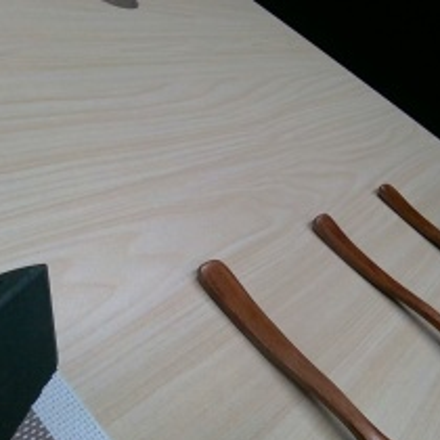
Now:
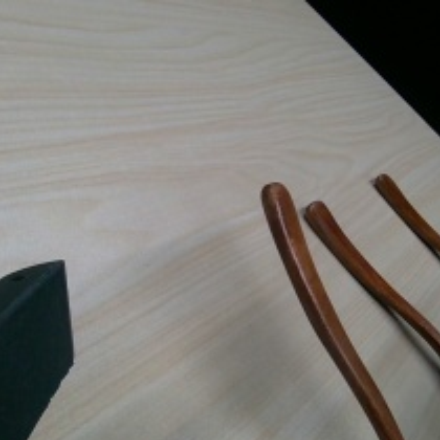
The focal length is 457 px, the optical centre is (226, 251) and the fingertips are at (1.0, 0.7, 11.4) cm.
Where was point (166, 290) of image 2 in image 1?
[199, 296]
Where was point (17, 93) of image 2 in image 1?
[68, 156]
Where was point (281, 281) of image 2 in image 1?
[294, 285]
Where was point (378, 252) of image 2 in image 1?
[383, 252]
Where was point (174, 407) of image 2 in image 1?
[213, 385]
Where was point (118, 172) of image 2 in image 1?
[151, 209]
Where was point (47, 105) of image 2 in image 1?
[91, 163]
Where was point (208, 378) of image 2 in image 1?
[237, 363]
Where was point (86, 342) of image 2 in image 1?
[140, 340]
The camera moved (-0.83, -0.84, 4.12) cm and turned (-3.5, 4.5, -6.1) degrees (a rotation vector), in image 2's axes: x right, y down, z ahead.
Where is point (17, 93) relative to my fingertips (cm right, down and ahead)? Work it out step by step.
Same point in image 1: (68, 156)
Lens distortion: small
Without the rotation = (68, 156) rotated by (3.5, -4.5, 6.1) degrees = (37, 104)
Parallax in x = 37 - 17 = 20 px
Pixels from centre = 37 - 226 = -189 px
Depth = (focal length * move right - pixels from centre * move ahead) / parallax = (457 * (-0.83) - (-189) * 4.12) / 20 = (-379.31 - (-778.68)) / 20 = 399.37 / 20 = 20.0 cm
Right of the camera = (x - centre x) * depth / focal length = (17 - 226) * 20.0 / 457 = -9.1 cm
Down from the camera = (y - centre y) * depth / focal length = (93 - 251) * 20.0 / 457 = -6.9 cm
From the fingertips = (right, down, depth) - fingertips = (-9.1, -6.9, 20.0) - (1.0, 0.7, 11.4) = (-10.1, -7.6, 8.6) cm
Is that point where the fingertips would close? no
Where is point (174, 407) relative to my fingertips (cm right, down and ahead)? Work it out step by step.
Same point in image 1: (213, 385)
Lens distortion: small
Without the rotation = (213, 385) rotated by (3.5, -4.5, 6.1) degrees = (165, 352)
Parallax in y = 352 - 407 = -55 px
Pixels from centre = 352 - 251 = 101 px
Depth = (focal length * move down - pixels from centre * move ahead) / parallax = (457 * (-0.84) - 101 * 4.12) / (-55) = (-383.88 - 416.12) / (-55) = -800 / (-55) = 14.5 cm
Right of the camera = (x - centre x) * depth / focal length = (174 - 226) * 14.5 / 457 = -1.6 cm
Down from the camera = (y - centre y) * depth / focal length = (407 - 251) * 14.5 / 457 = 4.9 cm
From the fingertips = (right, down, depth) - fingertips = (-1.6, 4.9, 14.5) - (1.0, 0.7, 11.4) = (-2.6, 4.2, 3.1) cm
Is that point where the fingertips would close? no
